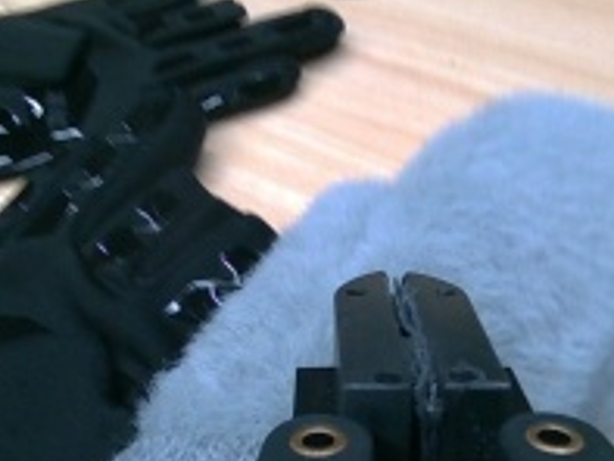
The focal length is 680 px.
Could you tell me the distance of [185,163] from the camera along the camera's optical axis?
0.22m

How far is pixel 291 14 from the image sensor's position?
0.28m

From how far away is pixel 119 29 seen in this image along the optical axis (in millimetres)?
277

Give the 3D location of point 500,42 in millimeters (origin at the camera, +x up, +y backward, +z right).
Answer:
(78, -284, 81)

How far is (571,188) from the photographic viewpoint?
0.18 m

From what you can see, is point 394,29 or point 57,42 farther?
point 394,29

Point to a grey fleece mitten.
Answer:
(550, 219)

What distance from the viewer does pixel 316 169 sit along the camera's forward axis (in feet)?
0.78

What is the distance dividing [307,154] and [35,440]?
0.13m

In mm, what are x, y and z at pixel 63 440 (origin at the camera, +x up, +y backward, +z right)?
(-49, -156, -56)

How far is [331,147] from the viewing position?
244 mm

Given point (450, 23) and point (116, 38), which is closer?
point (116, 38)

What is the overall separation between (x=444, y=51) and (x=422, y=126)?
49mm

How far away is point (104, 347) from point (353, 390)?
0.11 meters

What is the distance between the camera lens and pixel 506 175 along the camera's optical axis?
17.8cm

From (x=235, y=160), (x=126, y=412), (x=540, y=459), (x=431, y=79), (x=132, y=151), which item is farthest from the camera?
(x=431, y=79)

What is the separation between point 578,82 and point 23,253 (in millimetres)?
208

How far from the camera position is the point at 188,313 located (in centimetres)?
18.1
